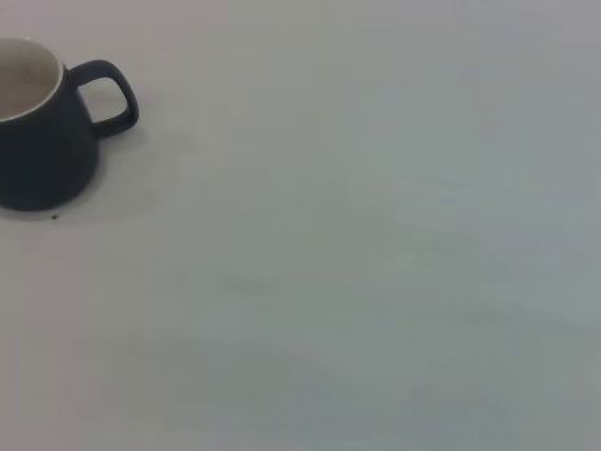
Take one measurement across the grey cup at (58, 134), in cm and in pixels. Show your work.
True span ≈ 10.2 cm
Endpoints: (58, 59), (58, 207)
Span in pixels = 207 - 59 = 148 px
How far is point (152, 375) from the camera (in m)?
0.50
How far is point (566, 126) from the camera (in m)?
0.64
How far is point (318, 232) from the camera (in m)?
0.57
